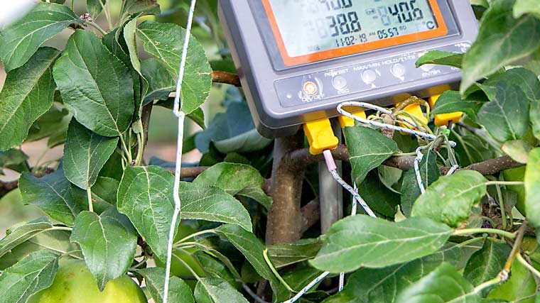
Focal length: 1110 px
### Figure out the length of the green leaf @ (378,242). Give it in centimetres. A rough figure will do. Leave out the unit.
6

### need distance the lcd screen @ (352,11) to the green leaf @ (378,242)
Give it in centimetres. A rough figure will do. Leave out the unit.
19

### Give the depth of the green leaf @ (378,242) relative to the camera. Give it in centimetres. A rough figure will do. Leave out the unit.
49

